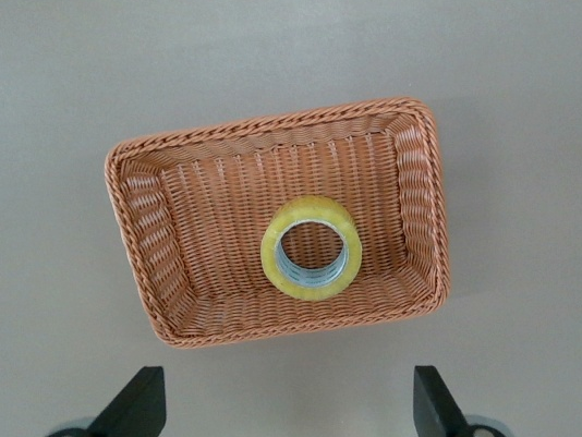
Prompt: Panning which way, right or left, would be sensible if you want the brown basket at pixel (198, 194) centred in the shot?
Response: left

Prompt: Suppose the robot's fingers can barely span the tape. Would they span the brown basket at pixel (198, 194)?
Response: no

